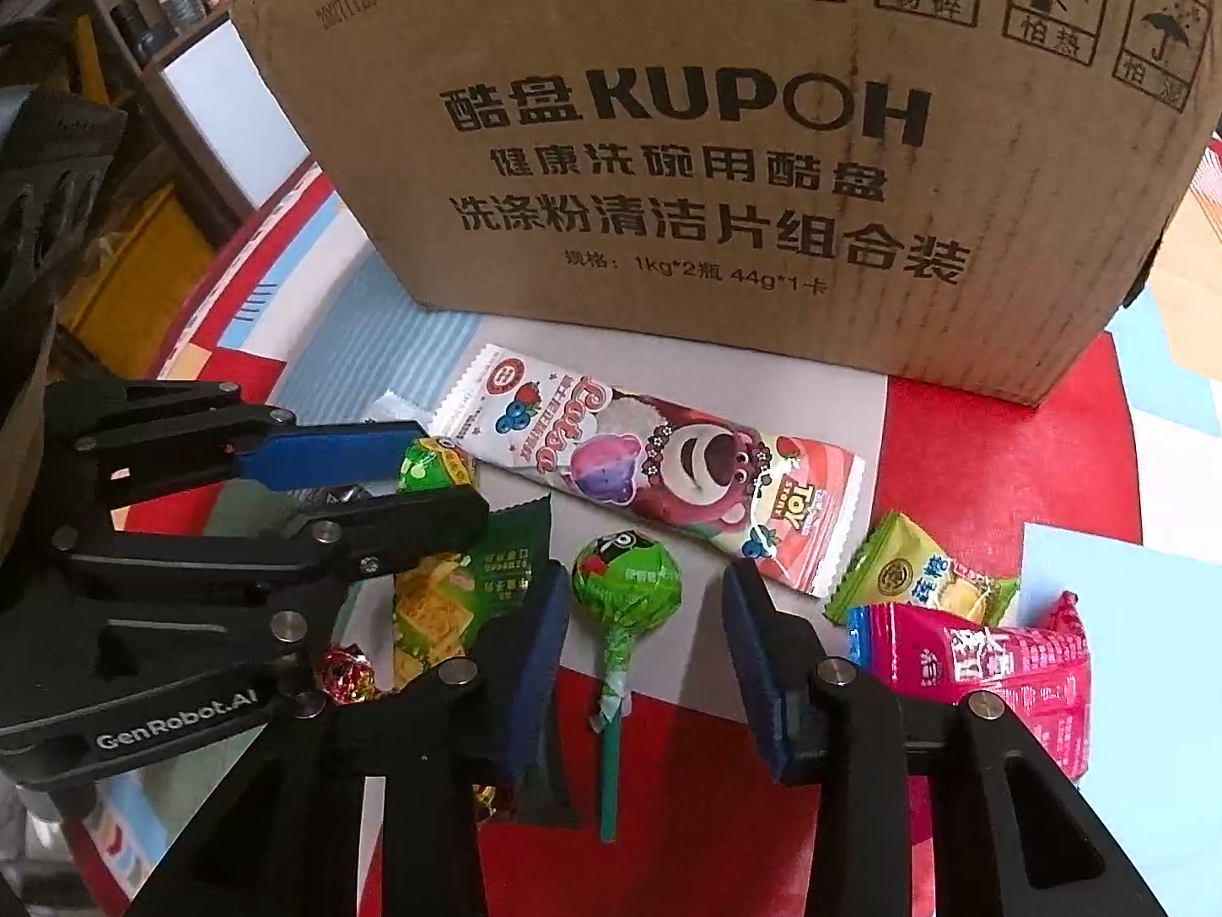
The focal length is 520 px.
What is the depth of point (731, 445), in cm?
13.2
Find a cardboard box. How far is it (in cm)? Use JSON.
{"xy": [897, 113], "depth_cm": 7.0}
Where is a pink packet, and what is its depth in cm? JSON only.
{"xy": [756, 493], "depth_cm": 12.5}
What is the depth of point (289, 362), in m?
0.206
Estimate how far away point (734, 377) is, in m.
0.153
